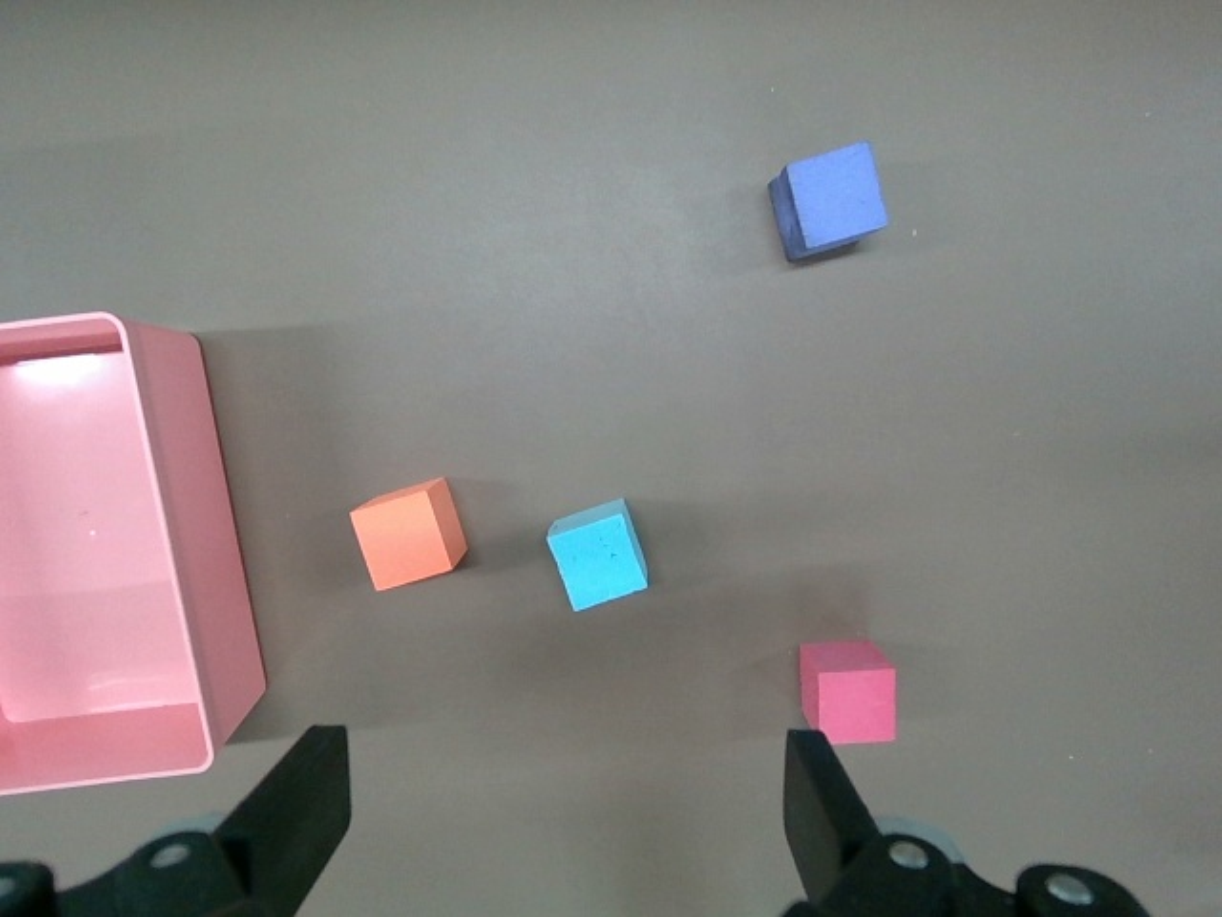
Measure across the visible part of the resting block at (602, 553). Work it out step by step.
True span ≈ 6.0 cm
Edge pixels: (559, 569), (638, 541)
Span in pixels = √((638 - 559)² + (569 - 541)²) = 84 px
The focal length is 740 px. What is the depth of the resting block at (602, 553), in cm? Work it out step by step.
Distance from the camera = focal length × true span / span in pixels = 740 × 6.0 / 84 = 52.9 cm
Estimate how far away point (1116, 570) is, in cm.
60.0
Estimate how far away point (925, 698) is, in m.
0.616
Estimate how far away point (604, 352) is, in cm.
57.3
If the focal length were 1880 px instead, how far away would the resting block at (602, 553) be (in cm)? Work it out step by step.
Distance from the camera = focal length × true span / span in pixels = 1880 × 6.0 / 84 = 134.3 cm
